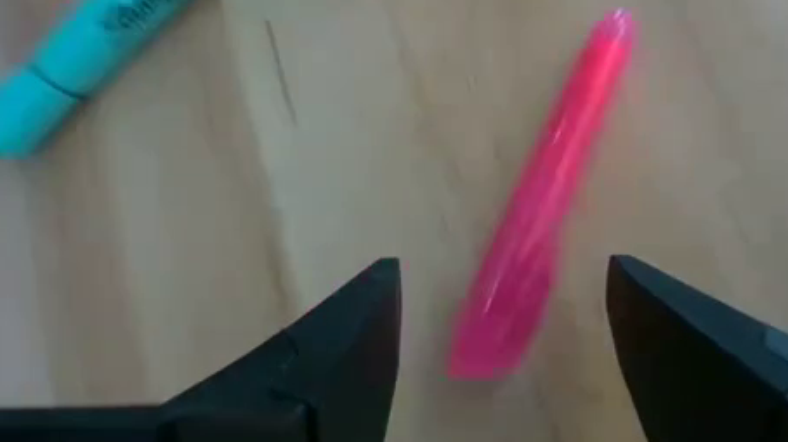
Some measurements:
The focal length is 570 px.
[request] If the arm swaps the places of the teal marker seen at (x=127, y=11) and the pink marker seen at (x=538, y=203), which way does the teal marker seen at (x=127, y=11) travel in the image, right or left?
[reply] Right.
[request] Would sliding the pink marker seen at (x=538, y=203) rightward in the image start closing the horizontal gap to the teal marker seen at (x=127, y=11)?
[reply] No.
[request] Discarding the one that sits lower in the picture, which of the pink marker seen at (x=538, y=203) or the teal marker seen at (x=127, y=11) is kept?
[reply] The teal marker.
